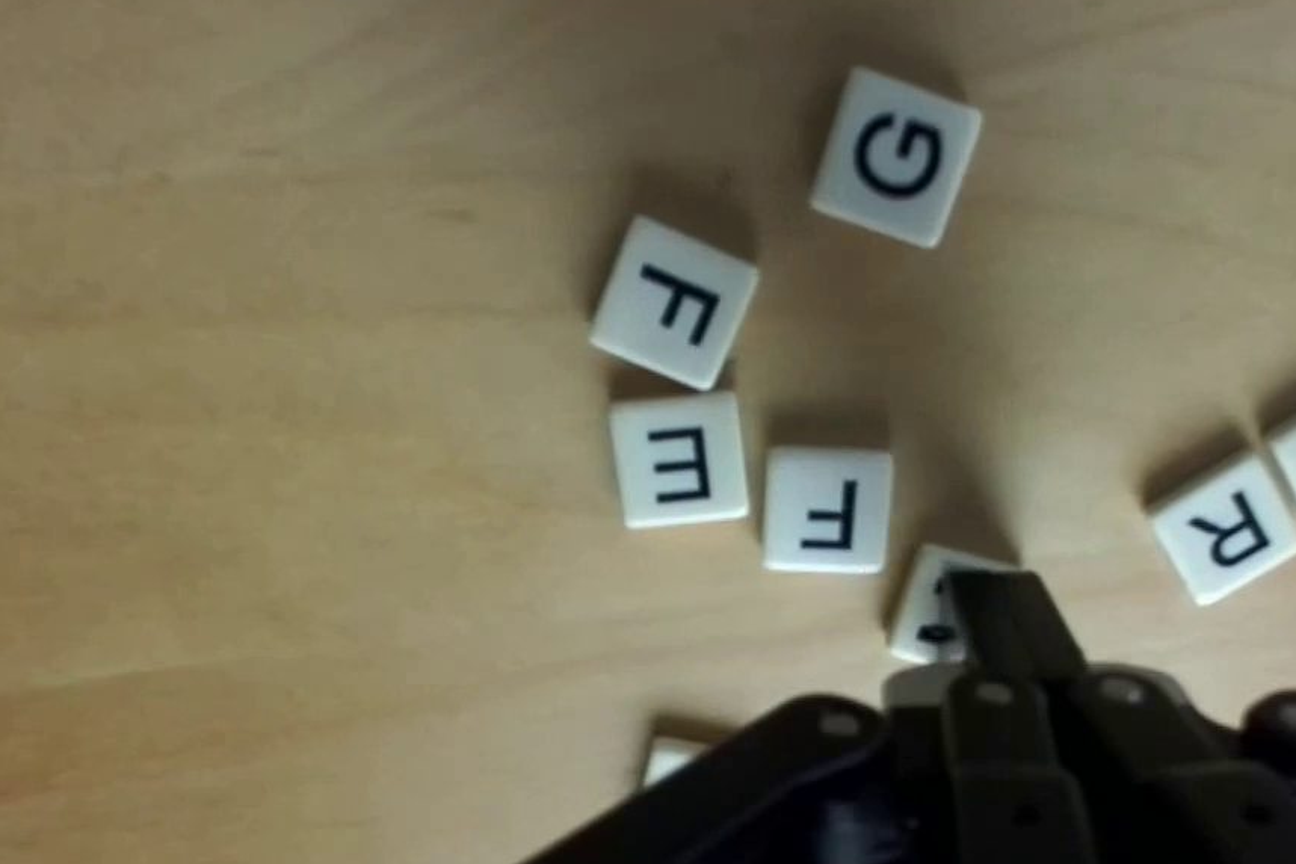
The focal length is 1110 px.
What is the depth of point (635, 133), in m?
0.148
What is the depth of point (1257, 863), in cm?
9.1
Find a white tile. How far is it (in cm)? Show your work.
Position in the image: (904, 138)
Edge pixels: (872, 230), (919, 88)
Size in the image = √((919 - 872)² + (230 - 88)²) = 150 px
True size ≈ 1.9 cm
Depth = focal length · true size / size in the image = 1110 · 1.9 / 150 = 14.1 cm
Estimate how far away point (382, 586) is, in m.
0.168
